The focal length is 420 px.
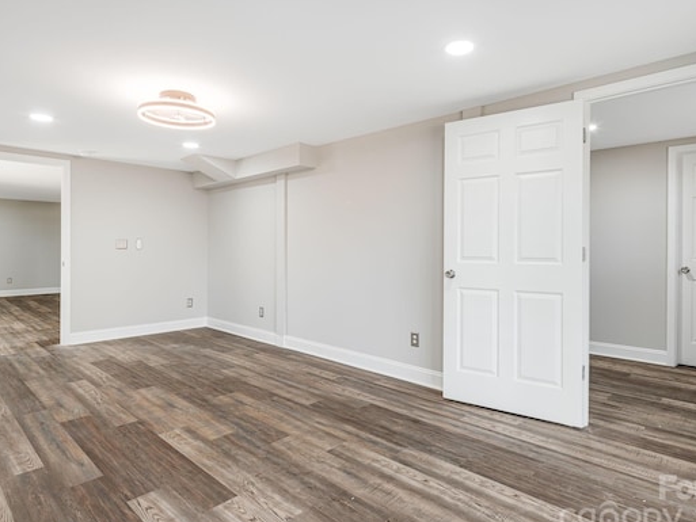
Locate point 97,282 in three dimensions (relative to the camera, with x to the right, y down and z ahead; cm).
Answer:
(-311, 27, 537)

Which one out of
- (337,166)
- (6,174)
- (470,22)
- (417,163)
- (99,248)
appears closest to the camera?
(470,22)

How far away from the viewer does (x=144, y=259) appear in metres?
5.77

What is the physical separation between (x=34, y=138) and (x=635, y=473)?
18.5 feet

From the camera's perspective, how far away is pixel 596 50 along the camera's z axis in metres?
2.30

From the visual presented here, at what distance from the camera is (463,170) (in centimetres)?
309

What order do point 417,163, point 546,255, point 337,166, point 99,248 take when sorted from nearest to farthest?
point 546,255
point 417,163
point 337,166
point 99,248

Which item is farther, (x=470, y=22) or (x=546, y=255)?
(x=546, y=255)

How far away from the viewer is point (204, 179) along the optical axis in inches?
235

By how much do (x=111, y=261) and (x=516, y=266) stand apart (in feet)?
16.1

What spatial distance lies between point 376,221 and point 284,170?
138 cm

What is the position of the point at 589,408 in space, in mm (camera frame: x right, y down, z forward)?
(1750, 1070, 2968)

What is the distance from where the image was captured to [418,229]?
11.9 ft

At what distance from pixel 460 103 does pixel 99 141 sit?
11.9ft

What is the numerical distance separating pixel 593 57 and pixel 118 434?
3.63m

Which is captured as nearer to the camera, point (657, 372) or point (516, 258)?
point (516, 258)

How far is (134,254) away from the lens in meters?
5.69

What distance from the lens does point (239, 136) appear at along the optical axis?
4220 millimetres

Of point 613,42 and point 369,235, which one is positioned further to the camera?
point 369,235

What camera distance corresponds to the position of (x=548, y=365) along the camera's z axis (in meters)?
2.74

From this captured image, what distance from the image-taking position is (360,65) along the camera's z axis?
2556 millimetres

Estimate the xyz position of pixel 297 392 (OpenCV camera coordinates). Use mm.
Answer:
(-400, 1062, 3408)

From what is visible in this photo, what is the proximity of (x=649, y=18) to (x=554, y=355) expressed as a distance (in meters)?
1.94
